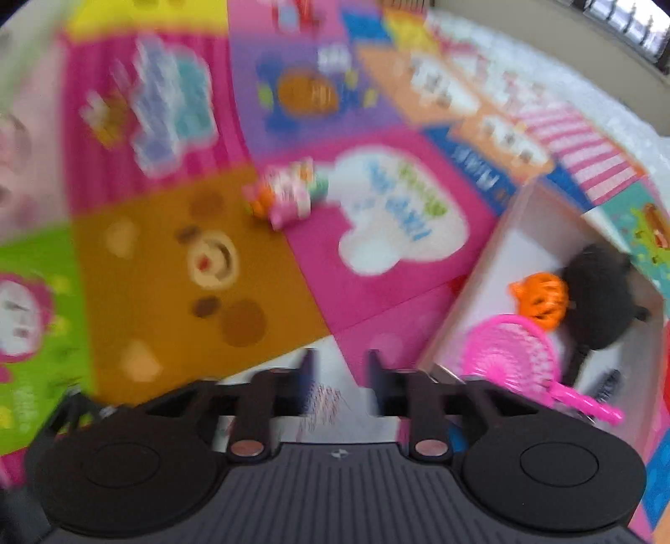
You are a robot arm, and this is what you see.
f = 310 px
distance from camera to pixel column 292, row 209 (millimeters)	243
lens-to-pixel column 212, row 165 distance (millimeters)	284
depth reading for pixel column 418, row 281 (millimeters)	248
